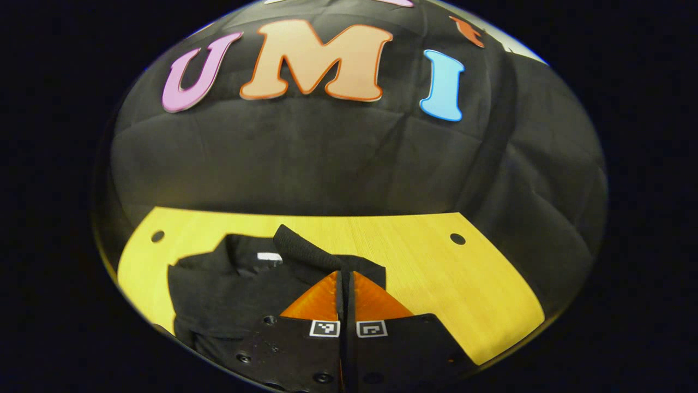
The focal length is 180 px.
Compute the depth of the yellow wooden table at (480, 284) in camera coordinates.
Options: 15.6 in | 9.9 in
Answer: 9.9 in
Compute the depth of the surface at (240, 255) in camera coordinates.
Options: 23.2 in | 10.7 in | 108.0 in | 50.1 in
Answer: 10.7 in
Compute the depth of the surface at (252, 111) in camera coordinates.
Options: 19.2 in | 12.2 in
Answer: 12.2 in
Compute the depth of the surface at (373, 189) in camera coordinates.
Options: 18.5 in | 37.3 in | 9.2 in | 75.2 in
Answer: 18.5 in
Compute the depth of the dark garment at (229, 289) in camera coordinates.
Options: 5.1 in | 12.0 in | 7.8 in
Answer: 7.8 in
